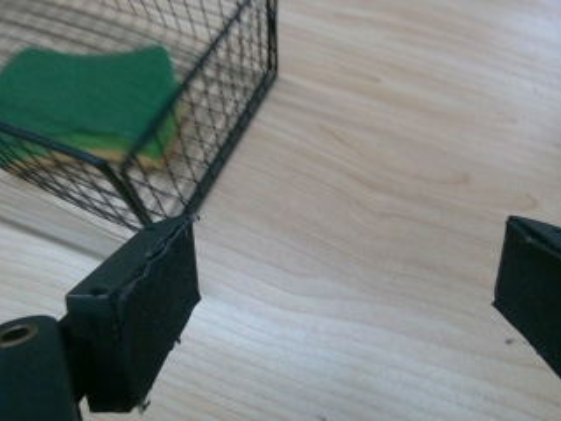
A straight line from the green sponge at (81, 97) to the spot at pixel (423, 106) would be 21.0 cm long.
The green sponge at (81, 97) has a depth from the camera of 21.8 cm.
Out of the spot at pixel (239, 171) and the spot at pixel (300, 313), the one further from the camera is the spot at pixel (239, 171).
